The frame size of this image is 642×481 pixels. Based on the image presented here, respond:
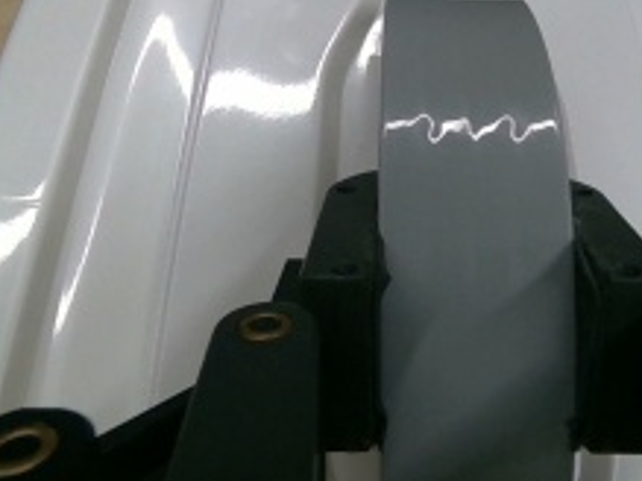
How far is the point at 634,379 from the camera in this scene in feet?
0.248

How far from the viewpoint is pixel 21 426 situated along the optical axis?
2.51 inches

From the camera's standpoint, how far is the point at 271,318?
74 millimetres

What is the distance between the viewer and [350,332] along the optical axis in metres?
0.077

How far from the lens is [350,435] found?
0.081 metres

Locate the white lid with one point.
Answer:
(150, 139)

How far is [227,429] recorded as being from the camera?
2.27 inches

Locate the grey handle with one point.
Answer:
(470, 241)
